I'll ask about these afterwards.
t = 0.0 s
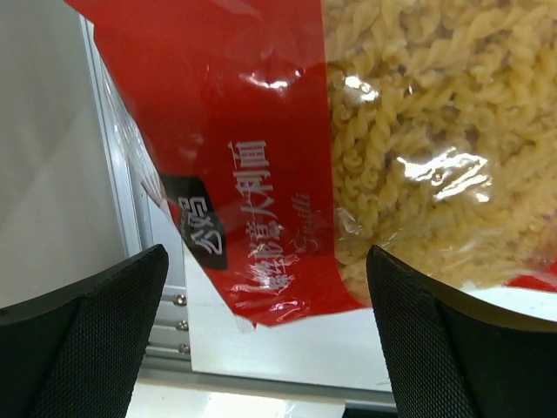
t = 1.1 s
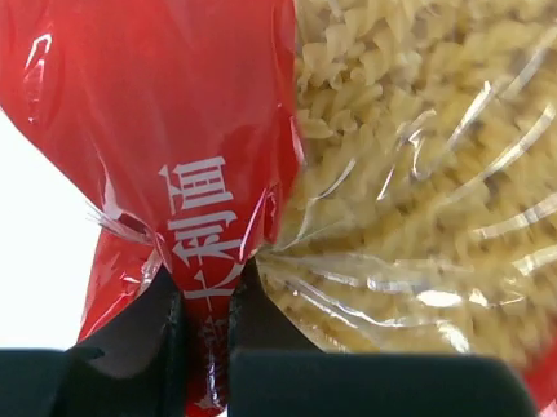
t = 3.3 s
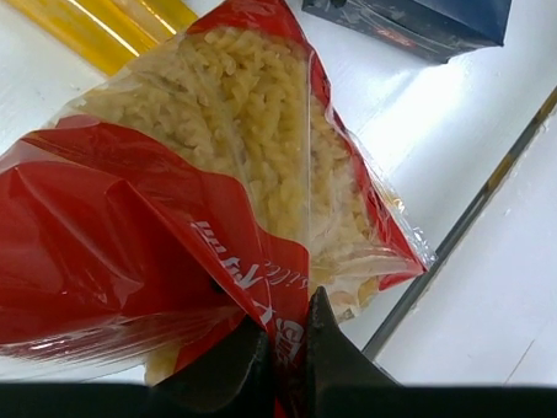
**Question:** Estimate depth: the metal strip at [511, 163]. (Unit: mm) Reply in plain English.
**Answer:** The metal strip at [511, 163] sits about 452 millimeters away.

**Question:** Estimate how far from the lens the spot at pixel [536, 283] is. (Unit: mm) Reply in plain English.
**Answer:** About 469 millimeters from the camera.

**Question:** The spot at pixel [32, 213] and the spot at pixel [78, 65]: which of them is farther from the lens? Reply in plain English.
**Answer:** The more distant is the spot at pixel [78, 65].

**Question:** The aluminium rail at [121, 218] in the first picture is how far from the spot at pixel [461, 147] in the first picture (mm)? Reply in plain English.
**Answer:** Roughly 192 millimeters.

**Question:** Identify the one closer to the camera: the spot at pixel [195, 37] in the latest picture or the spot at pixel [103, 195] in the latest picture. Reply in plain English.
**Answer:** It looks like the spot at pixel [103, 195] in the latest picture is nearer.

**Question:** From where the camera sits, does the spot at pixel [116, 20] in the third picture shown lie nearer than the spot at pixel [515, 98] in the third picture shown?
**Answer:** yes

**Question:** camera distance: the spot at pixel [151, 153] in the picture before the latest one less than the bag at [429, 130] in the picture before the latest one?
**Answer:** yes

